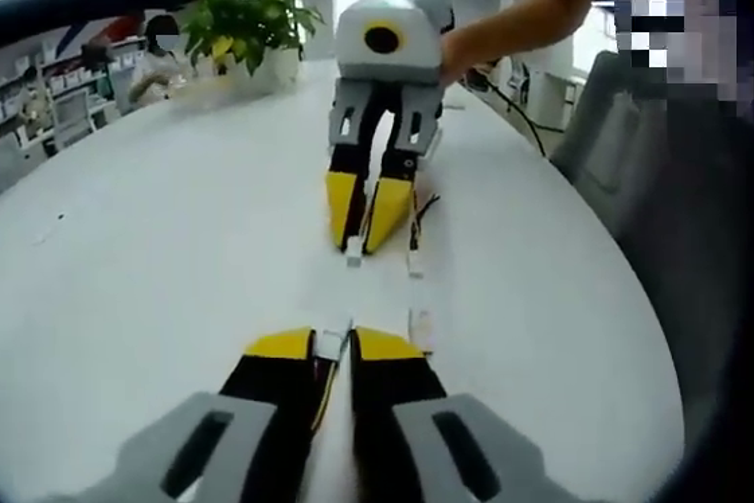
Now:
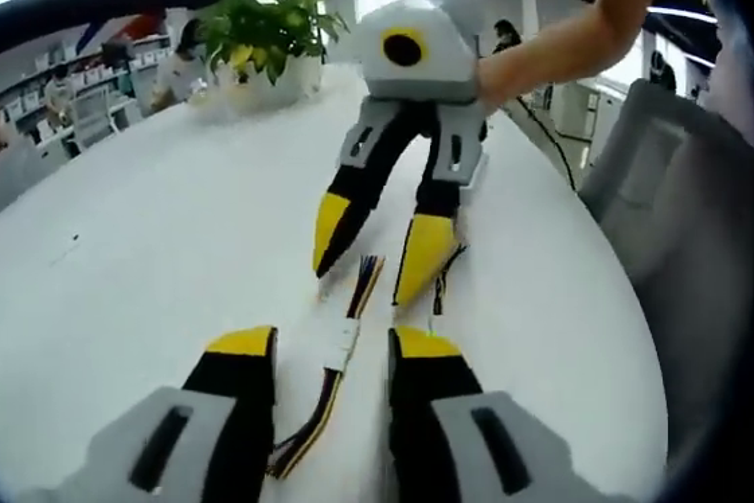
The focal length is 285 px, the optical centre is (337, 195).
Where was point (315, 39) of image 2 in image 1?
[292, 32]
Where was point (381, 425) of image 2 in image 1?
hidden
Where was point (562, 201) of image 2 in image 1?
[533, 167]
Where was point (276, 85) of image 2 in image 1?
[254, 76]
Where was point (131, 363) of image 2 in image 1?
[114, 321]
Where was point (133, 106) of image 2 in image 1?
[112, 108]
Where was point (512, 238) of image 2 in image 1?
[484, 196]
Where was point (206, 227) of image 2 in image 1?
[189, 198]
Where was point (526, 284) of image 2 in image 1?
[500, 232]
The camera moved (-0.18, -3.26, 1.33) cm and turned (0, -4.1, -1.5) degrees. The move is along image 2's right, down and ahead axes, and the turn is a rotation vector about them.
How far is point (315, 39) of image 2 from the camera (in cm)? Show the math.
Match in image 1: (292, 32)
Lens distortion: too large to triangulate
Depth ~ 62.4 cm
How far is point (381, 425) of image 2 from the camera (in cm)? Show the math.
Match in image 1: hidden, so can't triangulate
Depth ~ 10.2 cm
